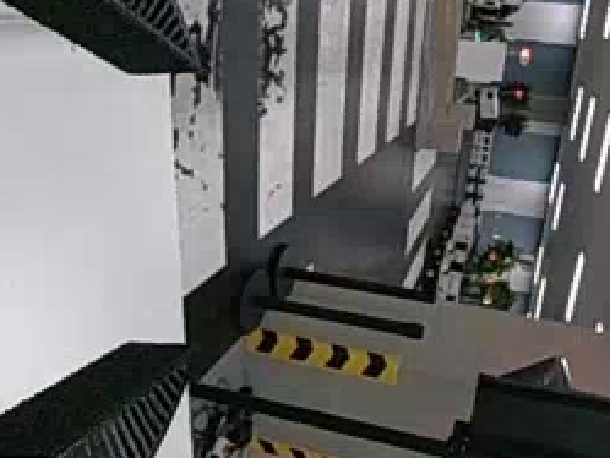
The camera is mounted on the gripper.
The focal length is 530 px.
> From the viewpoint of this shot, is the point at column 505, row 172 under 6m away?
no
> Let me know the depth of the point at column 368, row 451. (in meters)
about 2.74m
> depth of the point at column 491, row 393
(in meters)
about 1.69m
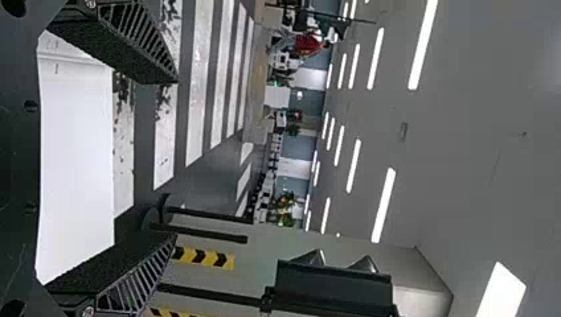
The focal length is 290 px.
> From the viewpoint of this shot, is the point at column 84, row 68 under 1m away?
yes
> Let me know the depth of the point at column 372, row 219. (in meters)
about 4.76m
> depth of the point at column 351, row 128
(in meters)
about 7.63m
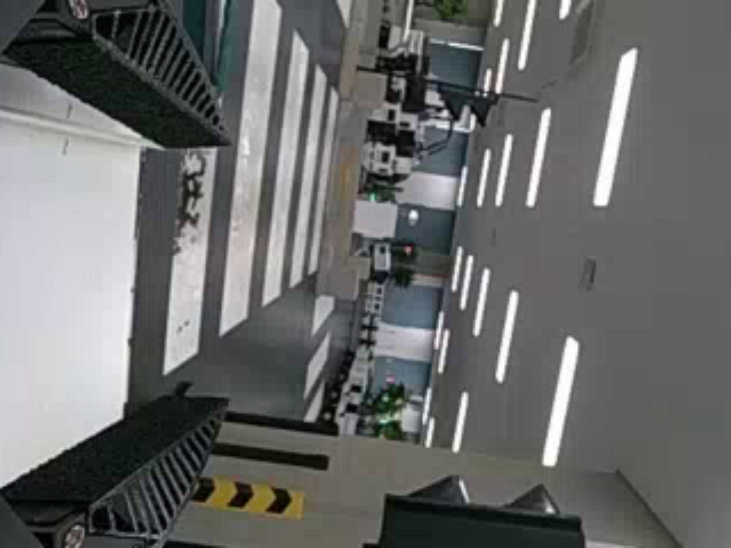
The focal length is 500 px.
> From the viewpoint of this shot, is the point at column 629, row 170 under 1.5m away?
no
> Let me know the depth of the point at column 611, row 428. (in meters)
about 3.27m
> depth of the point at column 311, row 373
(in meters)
about 7.53m
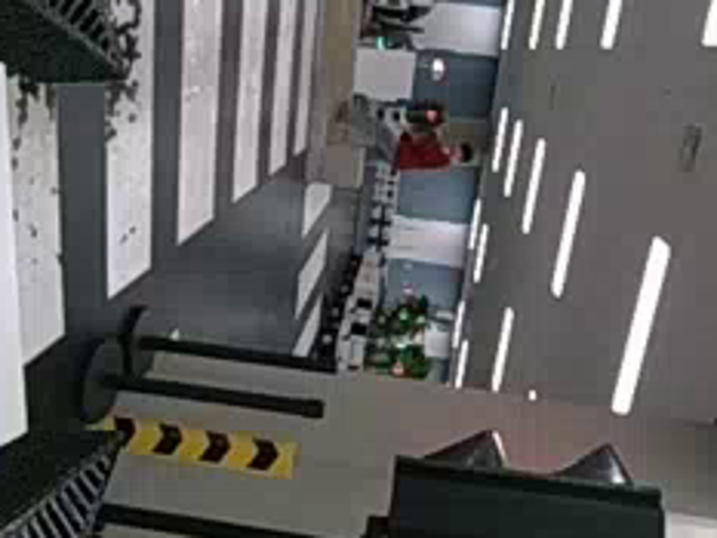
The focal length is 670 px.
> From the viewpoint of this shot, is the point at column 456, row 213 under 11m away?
no
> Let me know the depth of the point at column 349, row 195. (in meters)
about 10.96m
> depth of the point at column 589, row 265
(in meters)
about 5.67m
